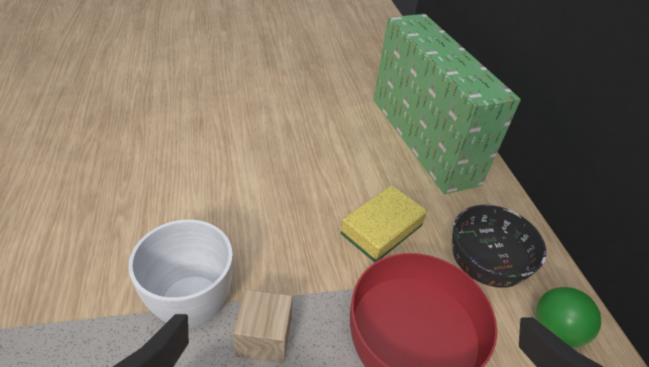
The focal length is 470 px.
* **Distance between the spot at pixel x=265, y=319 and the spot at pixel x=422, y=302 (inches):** 7.0
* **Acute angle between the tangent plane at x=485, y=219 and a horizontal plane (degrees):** 76
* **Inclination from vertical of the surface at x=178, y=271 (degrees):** 22
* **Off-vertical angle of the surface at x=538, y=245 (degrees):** 11
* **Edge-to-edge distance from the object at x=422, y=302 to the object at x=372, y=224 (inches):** 1.0
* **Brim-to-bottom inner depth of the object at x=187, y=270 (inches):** 2.9
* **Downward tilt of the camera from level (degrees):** 44
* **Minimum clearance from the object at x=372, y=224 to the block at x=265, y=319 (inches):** 4.8
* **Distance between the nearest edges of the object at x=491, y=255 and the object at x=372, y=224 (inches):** 1.4
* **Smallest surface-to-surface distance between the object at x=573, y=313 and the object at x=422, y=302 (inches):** 2.1
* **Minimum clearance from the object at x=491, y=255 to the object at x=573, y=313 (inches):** 1.0
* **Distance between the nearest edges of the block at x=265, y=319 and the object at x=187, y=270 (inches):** 0.6
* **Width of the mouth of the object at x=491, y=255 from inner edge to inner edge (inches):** 4.0
